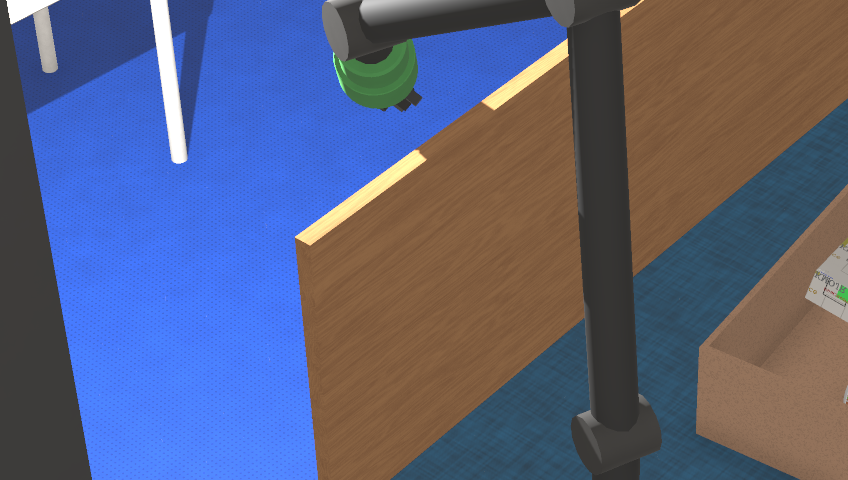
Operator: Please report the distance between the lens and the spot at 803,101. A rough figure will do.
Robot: It's about 10 feet away.
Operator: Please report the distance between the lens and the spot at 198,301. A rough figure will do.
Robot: It's about 13 feet away.
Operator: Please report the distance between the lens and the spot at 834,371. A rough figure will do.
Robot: It's about 9 feet away.
